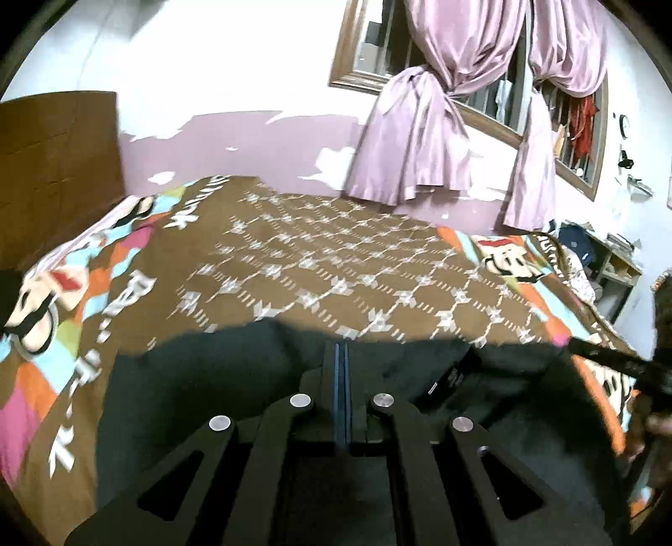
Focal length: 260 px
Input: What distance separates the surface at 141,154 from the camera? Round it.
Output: ~72cm
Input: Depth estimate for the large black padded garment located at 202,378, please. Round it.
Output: ~16cm
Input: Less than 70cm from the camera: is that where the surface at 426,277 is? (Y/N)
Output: Y
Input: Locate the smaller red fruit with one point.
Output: not visible
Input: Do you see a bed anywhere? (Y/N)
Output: Y
